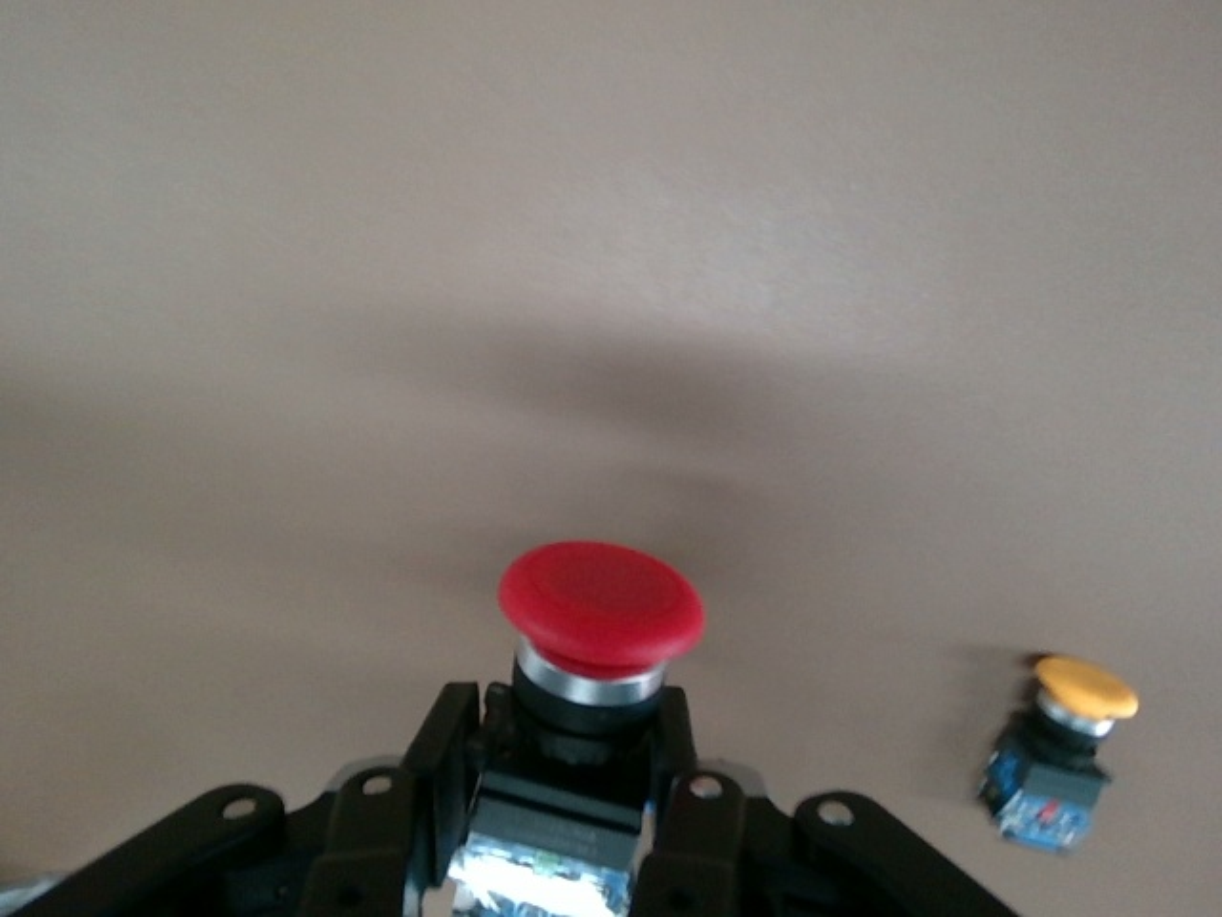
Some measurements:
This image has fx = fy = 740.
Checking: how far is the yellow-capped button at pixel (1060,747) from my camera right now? It's about 32 centimeters away.
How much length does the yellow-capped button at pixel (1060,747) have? It measures roughly 8 centimeters.
